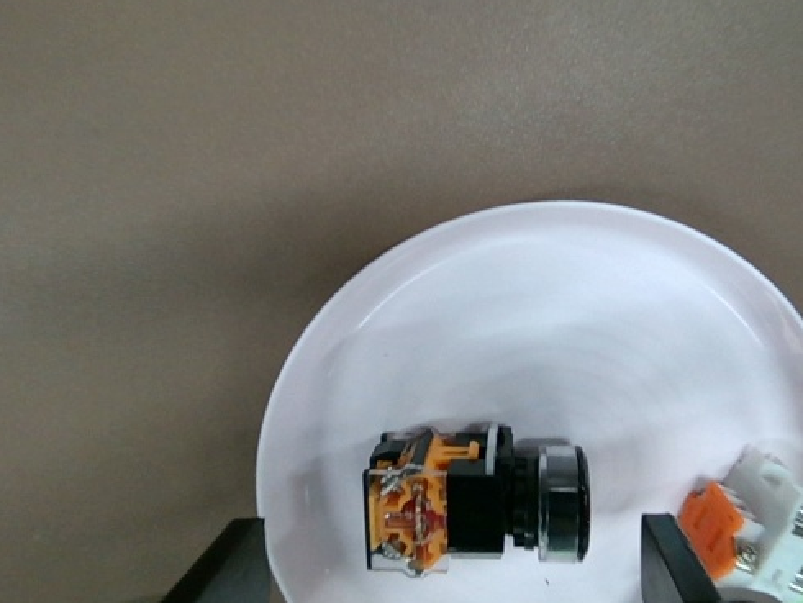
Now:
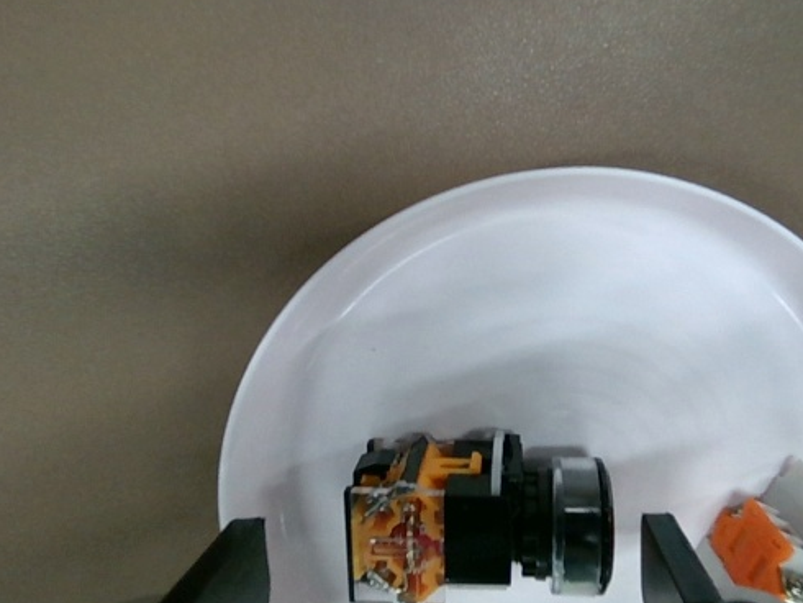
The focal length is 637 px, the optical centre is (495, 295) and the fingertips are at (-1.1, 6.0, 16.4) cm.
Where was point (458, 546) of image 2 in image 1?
[458, 520]
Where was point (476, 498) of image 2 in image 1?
[473, 477]
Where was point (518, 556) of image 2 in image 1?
[510, 528]
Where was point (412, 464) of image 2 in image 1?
[419, 452]
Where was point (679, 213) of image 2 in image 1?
[644, 239]
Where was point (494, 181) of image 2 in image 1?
[487, 212]
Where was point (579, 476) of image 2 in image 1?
[561, 461]
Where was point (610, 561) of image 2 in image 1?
[587, 532]
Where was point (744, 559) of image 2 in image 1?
[705, 533]
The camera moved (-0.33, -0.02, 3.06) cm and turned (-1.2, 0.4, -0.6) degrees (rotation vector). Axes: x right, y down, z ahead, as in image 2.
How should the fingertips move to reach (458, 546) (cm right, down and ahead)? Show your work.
Match in image 1: (458, 520)
Lens distortion: small
Without the rotation = (458, 520) rotated by (1.2, -0.4, 0.6) degrees = (452, 505)
Disparity in y = 505 - 546 = -41 px
Pixels from centre = 505 - 295 = 210 px
Depth = (focal length · move down - pixels from centre · move ahead) / disparity = (637 · (-0.02) - 210 · 3.06) / (-41) = (-12.74 - 642.6) / (-41) = -655.34 / (-41) = 16.0 cm
Right of the camera = (x - centre x) · depth / focal length = (458 - 495) · 16.0 / 637 = -0.9 cm
Down from the camera = (y - centre y) · depth / focal length = (546 - 295) · 16.0 / 637 = 6.3 cm
Offset = (right, down, depth) - fingertips = (-0.9, 6.3, 16.0) - (-1.1, 6.0, 16.4) = (0.2, 0.3, -0.4) cm
If I closed now, would that point be between the fingertips? yes
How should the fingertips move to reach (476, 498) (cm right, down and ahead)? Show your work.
Match in image 1: (473, 477)
Lens distortion: small
Without the rotation = (473, 477) rotated by (1.2, -0.4, 0.6) degrees = (467, 462)
Disparity in y = 462 - 498 = -36 px
Pixels from centre = 462 - 295 = 167 px
Depth = (focal length · move down - pixels from centre · move ahead) / disparity = (637 · (-0.02) - 167 · 3.06) / (-36) = (-12.74 - 511.02) / (-36) = -523.76 / (-36) = 14.5 cm
Right of the camera = (x - centre x) · depth / focal length = (476 - 495) · 14.5 / 637 = -0.4 cm
Down from the camera = (y - centre y) · depth / focal length = (498 - 295) · 14.5 / 637 = 4.6 cm
Offset = (right, down, depth) - fingertips = (-0.4, 4.6, 14.5) - (-1.1, 6.0, 16.4) = (0.7, -1.4, -1.9) cm
If I closed now, would that point be between the fingertips? maybe
